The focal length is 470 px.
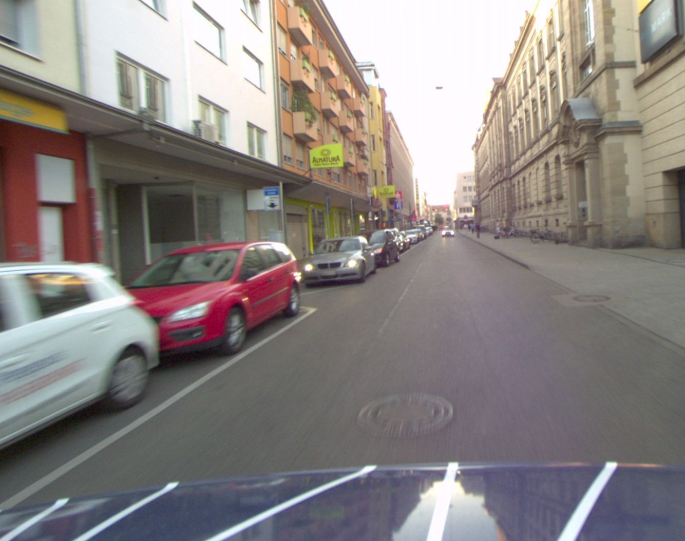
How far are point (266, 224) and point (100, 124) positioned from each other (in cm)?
1294

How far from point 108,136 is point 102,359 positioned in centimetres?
779

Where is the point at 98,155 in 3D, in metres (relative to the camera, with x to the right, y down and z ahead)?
(-5.27, -2.68, 12.13)

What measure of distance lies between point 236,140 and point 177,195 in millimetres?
2888

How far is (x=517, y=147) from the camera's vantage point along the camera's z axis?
147 feet

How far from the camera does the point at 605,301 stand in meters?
8.38

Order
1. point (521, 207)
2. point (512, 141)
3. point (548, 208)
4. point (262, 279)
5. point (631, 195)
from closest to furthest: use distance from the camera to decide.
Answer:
point (262, 279), point (631, 195), point (548, 208), point (521, 207), point (512, 141)

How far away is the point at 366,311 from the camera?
985 centimetres

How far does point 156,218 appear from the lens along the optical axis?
24.0m

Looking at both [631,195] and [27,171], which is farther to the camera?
[631,195]

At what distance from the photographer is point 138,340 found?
17.7 ft

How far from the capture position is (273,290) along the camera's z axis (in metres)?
8.35

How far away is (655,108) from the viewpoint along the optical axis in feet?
51.1

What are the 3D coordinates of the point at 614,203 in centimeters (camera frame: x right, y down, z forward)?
(1152, -278, 1753)

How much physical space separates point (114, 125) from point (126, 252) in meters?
6.51

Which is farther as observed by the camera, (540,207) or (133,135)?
(540,207)

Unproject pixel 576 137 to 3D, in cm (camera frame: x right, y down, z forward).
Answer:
(1177, -664, 2100)

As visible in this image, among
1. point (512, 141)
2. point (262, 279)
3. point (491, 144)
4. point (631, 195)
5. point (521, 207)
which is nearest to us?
point (262, 279)

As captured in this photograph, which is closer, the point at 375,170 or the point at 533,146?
the point at 533,146

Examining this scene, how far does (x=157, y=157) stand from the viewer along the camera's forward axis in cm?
1414

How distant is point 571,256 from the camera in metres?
17.6

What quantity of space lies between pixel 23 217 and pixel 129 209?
20.1 feet

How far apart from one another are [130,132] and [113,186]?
181 inches
